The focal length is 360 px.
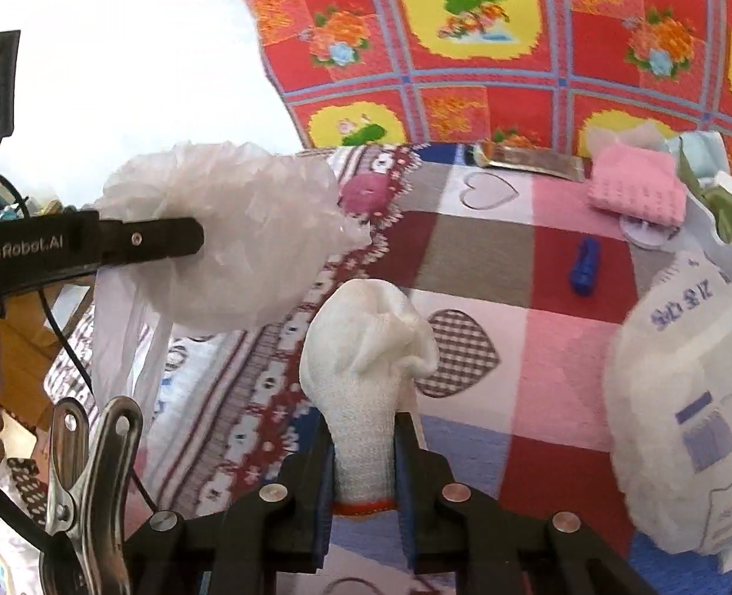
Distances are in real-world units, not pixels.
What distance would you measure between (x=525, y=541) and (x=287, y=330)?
0.663 ft

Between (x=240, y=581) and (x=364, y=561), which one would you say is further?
(x=364, y=561)

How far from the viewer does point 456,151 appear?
32.7 cm

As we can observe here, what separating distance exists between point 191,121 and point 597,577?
579 mm

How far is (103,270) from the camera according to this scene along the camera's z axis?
119 mm

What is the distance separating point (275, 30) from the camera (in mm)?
284

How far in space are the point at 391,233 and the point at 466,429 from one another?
0.523 ft

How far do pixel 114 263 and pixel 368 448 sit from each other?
4.36 inches

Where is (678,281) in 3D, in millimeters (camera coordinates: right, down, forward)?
(142, -11, 119)

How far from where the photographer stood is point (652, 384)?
103 millimetres

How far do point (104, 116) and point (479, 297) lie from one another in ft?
2.224

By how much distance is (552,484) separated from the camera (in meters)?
0.135

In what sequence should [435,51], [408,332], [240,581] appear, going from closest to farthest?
[240,581] < [408,332] < [435,51]

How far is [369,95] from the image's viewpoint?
1.088ft

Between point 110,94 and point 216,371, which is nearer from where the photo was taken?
point 216,371

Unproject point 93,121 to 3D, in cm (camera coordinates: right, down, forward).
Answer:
(-51.3, -35.1, 48.0)

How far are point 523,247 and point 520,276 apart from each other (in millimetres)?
27

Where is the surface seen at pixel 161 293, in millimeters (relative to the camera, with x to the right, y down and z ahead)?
(-93, -4, 146)

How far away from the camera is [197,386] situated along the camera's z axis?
0.228m

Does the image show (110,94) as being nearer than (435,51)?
No

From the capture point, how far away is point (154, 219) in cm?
13.4

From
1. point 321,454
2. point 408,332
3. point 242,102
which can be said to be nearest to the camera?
point 321,454

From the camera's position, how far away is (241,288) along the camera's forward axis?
0.564 feet
